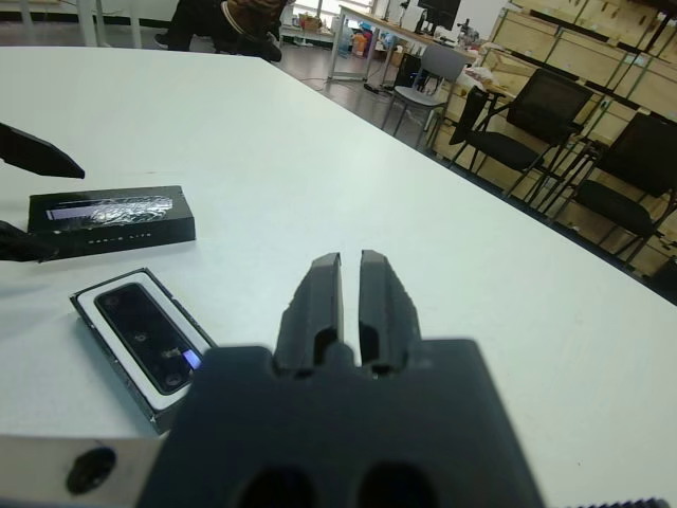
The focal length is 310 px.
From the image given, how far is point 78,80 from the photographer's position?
1.562 feet

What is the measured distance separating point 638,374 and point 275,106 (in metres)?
0.679

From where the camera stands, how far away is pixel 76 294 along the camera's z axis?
0.197 metres

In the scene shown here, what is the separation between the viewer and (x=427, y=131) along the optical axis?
8.348 feet

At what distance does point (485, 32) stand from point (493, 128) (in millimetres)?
1321

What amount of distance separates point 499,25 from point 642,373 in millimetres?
2856

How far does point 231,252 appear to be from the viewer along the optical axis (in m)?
0.288

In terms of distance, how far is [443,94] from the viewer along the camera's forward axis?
7.697 ft

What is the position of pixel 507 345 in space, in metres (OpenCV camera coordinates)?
(0.149, 0.069, 0.295)

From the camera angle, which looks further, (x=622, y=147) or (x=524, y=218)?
(x=622, y=147)

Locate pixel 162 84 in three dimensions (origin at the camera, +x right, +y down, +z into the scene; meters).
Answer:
(-0.332, -0.333, 0.553)

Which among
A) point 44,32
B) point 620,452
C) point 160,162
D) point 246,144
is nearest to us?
point 620,452

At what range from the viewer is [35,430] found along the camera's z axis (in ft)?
0.516

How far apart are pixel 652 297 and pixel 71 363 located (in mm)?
651

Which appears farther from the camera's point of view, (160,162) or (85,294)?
(160,162)

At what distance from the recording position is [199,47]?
242.8 centimetres

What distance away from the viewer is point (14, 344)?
184 millimetres
